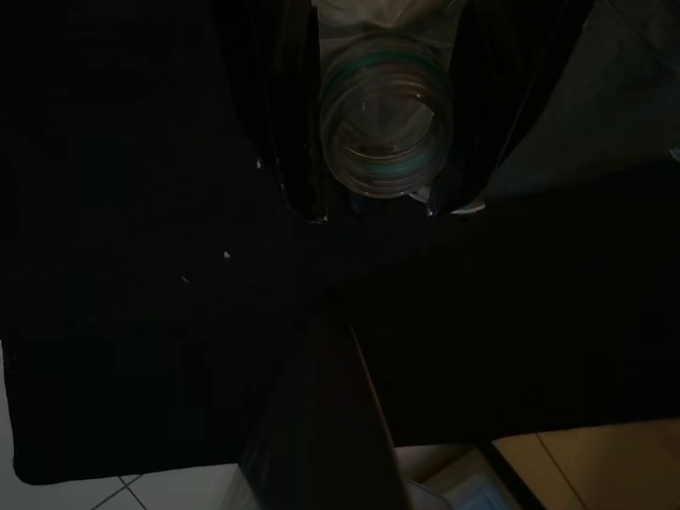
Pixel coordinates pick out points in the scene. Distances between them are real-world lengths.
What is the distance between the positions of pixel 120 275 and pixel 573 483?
800mm

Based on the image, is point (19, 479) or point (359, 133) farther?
point (19, 479)

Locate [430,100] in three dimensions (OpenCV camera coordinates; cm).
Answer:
(1.6, -2.9, 8.0)

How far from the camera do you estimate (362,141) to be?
0.290 ft

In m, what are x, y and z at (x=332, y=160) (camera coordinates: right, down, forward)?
(-0.003, -0.021, 0.091)

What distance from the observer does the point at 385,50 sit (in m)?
0.078

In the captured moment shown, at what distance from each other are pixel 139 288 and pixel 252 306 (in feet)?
0.551

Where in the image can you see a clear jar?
(385, 134)

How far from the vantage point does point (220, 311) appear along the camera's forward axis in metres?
0.654

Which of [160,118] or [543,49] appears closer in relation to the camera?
[543,49]

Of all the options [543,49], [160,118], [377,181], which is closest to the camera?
[543,49]

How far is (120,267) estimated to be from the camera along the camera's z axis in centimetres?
63.8

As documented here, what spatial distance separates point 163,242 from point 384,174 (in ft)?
2.023

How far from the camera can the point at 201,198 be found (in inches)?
25.39

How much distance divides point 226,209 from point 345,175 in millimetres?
586

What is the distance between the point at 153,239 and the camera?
0.642 meters

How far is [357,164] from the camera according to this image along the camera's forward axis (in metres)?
0.092

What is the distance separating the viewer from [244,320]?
0.659 metres
